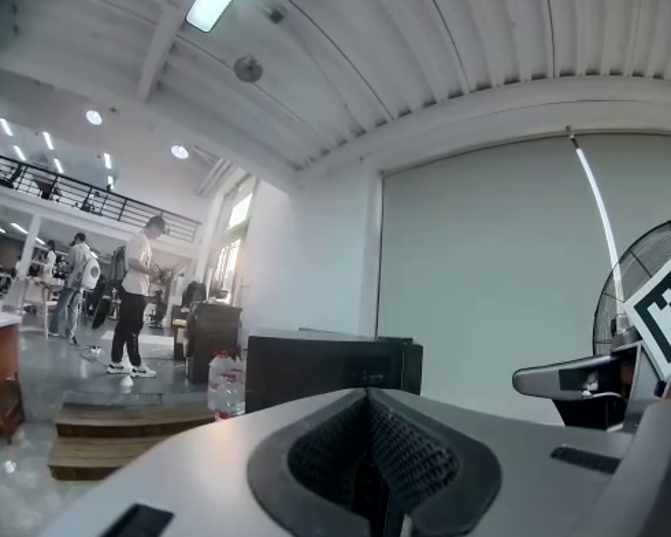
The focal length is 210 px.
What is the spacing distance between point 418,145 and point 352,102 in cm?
75.9

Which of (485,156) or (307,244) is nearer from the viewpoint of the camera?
(485,156)

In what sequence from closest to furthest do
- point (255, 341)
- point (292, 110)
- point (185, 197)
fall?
point (255, 341) < point (292, 110) < point (185, 197)

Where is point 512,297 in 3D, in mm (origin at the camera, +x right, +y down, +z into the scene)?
(1216, 182, 1110)

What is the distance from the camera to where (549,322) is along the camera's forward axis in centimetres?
89.7

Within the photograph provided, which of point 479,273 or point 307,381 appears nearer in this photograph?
point 307,381

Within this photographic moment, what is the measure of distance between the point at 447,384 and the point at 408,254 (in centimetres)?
112.0

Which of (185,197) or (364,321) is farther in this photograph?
(185,197)

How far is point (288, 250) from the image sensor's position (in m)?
2.576

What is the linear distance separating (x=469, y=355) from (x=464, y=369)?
108 millimetres

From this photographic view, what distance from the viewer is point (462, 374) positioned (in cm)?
120.1

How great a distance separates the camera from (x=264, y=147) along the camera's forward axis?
7.934 ft

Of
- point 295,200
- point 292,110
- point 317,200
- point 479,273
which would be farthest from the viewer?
point 295,200

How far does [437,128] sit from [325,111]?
3.613 ft

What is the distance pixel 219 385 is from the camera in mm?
1503

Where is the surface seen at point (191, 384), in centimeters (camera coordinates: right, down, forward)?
(-165.1, 122.8, 190.6)

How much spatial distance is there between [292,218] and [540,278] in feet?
8.800

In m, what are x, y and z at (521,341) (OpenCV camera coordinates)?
(1.229, 0.474, 0.998)

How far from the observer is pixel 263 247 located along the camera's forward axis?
3060mm

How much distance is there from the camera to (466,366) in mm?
1198

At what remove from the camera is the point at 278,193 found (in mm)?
3209

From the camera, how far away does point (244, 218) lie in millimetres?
4855

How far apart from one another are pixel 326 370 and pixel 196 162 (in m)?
8.148
